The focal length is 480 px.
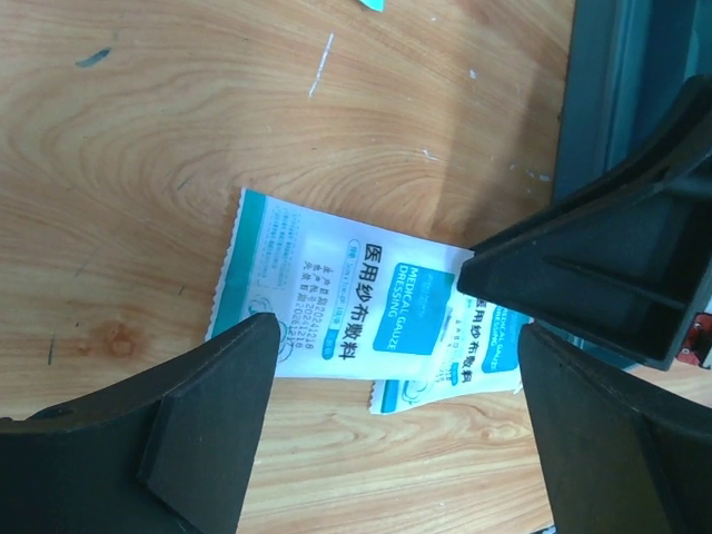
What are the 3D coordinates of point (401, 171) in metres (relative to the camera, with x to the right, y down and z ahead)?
(0.018, -0.036, 0.184)

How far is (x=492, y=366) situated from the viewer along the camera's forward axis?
235mm

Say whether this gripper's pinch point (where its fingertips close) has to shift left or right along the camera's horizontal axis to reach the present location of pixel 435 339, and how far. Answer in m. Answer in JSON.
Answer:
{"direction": "right", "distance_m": 0.022}

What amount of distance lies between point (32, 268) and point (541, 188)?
20.8 centimetres

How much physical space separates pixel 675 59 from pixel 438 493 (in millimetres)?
267

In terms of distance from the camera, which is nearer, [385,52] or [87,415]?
[87,415]

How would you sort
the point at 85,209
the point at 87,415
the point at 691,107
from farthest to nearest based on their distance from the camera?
the point at 691,107
the point at 85,209
the point at 87,415

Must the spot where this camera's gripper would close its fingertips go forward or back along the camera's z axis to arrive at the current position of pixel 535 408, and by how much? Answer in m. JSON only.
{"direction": "back", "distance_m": 0.023}

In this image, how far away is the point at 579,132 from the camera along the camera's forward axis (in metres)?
0.223

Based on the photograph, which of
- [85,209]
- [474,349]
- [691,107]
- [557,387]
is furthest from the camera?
[474,349]

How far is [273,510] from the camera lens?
0.182 metres

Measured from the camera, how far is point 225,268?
152 millimetres

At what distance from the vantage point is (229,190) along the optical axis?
0.149m

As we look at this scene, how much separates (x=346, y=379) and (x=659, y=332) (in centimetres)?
11.6

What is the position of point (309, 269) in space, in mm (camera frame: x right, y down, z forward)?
(-15, 1, 166)

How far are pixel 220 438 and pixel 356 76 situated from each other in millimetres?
122

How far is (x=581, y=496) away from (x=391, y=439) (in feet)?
0.406

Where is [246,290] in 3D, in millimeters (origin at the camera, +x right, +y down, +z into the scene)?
(-34, 8, 156)

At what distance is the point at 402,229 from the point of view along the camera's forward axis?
190 millimetres

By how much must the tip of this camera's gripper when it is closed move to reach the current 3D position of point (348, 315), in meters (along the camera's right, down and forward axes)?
(-0.015, -0.002, 0.028)

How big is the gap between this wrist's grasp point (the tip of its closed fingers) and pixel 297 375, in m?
0.045

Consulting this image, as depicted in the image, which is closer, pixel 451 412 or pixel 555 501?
pixel 555 501

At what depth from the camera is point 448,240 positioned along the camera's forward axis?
20.5 cm

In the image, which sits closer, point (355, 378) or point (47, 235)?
point (47, 235)

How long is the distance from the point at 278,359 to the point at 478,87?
136 millimetres

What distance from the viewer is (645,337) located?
0.163 m

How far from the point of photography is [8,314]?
0.125 meters
